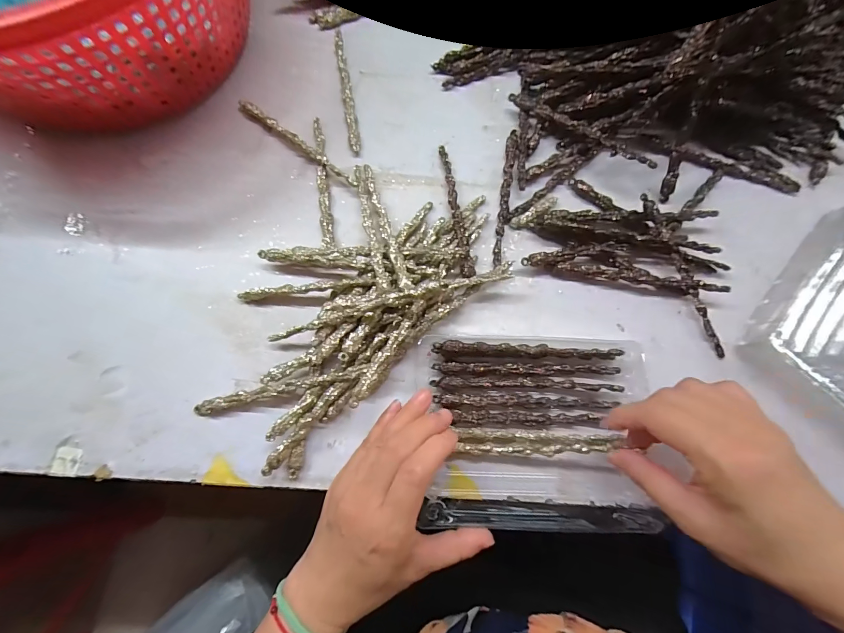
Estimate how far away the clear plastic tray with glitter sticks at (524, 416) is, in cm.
28.2
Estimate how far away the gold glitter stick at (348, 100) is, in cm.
36.8
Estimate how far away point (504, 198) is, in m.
0.337
